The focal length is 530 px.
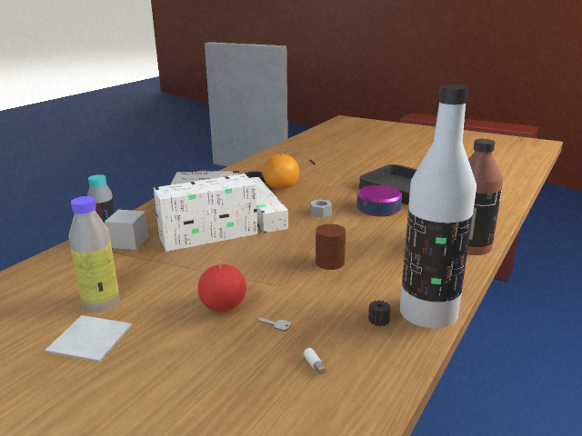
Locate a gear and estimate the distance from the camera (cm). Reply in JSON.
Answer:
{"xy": [379, 313], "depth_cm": 69.3}

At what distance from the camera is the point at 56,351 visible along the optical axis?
0.65 m

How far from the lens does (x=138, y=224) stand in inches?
35.44

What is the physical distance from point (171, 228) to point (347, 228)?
31.6 cm

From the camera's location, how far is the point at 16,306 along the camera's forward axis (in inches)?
29.32

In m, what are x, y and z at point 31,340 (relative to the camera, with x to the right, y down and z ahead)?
(-0.335, 0.158, 0.674)

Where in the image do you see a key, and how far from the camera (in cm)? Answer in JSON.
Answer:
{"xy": [277, 324], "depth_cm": 69.8}

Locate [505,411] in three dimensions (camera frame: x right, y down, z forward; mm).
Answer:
(581, 527, 1472)

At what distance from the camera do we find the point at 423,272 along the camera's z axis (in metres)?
0.67

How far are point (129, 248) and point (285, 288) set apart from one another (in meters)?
0.29

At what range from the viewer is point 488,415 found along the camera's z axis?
4.788 feet

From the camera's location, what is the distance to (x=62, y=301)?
757mm

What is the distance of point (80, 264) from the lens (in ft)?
2.30

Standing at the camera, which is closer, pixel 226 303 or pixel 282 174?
pixel 226 303

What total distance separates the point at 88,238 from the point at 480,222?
58.6 cm

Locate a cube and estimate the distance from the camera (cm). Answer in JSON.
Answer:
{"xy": [127, 229], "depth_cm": 88.4}

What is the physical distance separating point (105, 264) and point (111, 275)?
0.070ft

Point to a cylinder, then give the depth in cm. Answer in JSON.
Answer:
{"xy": [330, 246], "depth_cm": 81.8}

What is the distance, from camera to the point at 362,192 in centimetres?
104.0

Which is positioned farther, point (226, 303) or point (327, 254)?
point (327, 254)

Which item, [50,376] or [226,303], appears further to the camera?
[226,303]
